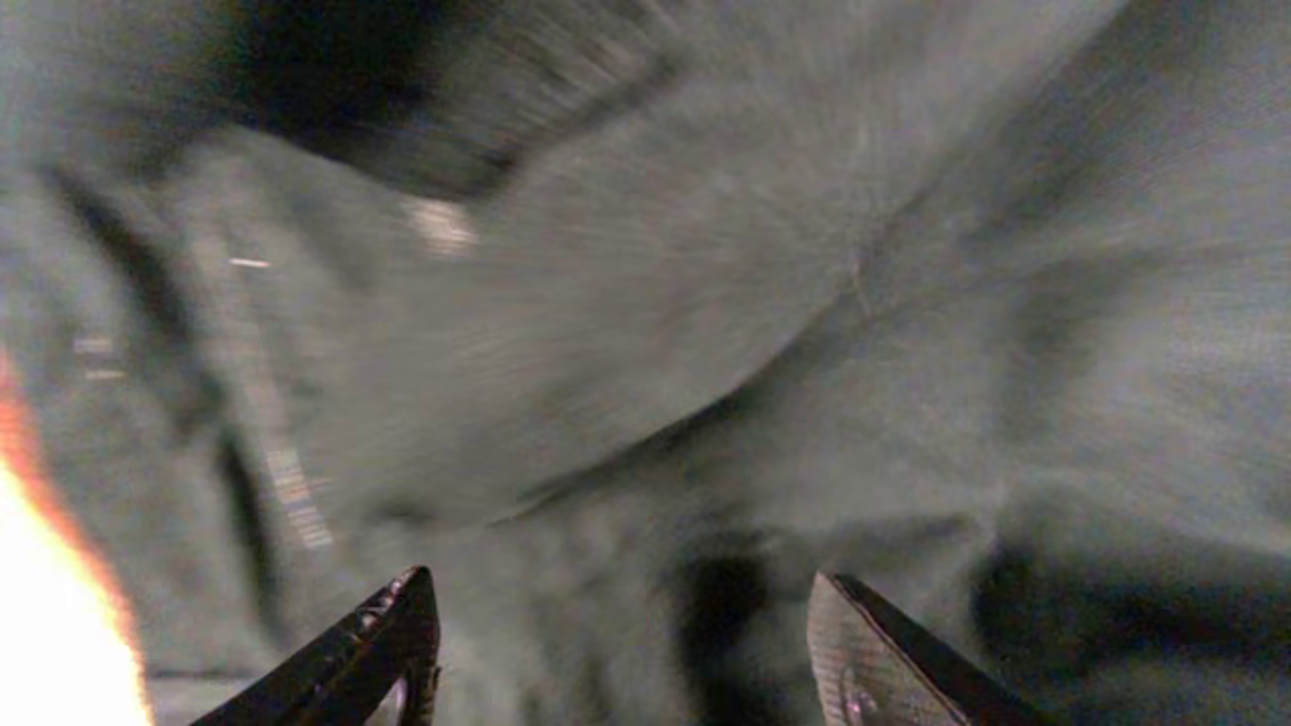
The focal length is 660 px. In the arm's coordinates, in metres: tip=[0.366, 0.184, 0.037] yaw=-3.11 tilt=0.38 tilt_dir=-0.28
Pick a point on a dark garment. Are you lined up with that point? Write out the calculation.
Dark garment: pixel (832, 309)
Going straight down, the gripper lands at: (722, 459)
Error right in the picture ≈ 0.019 m
Error up in the picture ≈ 0.034 m
Picture right, in the arm's axes = (cos(yaw), sin(yaw)) = (cos(-3.11), sin(-3.11)) = (-1.000, -0.032)
Picture up, in the arm's axes = (-sin(yaw), cos(yaw)) = (0.032, -1.000)
Move = error right × picture right + error up × picture up = 0.019 × (-1.000, -0.032) + 0.034 × (0.032, -1.000) = (-0.018, -0.035) m
Target = tip + move = (0.366, 0.184) + (-0.018, -0.035) = (0.348, 0.149) m
Distance to move = √((-0.018)² + (-0.035)²) = 0.039 m
Lined up (within 0.02 m)? 0.039 ≥ 0.02, so no
